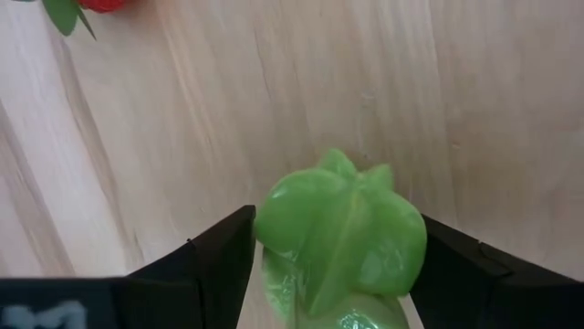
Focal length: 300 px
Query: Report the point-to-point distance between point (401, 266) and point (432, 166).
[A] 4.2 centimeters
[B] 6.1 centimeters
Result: A
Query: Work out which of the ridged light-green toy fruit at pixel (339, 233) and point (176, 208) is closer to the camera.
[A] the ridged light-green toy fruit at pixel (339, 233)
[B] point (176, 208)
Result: A
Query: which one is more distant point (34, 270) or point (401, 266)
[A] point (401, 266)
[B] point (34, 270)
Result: B
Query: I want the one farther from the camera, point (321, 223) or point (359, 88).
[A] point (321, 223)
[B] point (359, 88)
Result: B
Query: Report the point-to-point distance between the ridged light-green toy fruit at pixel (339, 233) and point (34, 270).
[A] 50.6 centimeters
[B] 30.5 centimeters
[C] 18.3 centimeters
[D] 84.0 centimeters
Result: C
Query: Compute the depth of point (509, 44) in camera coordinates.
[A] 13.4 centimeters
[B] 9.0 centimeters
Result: B
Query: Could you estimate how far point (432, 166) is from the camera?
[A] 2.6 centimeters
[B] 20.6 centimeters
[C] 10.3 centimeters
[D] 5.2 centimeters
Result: C
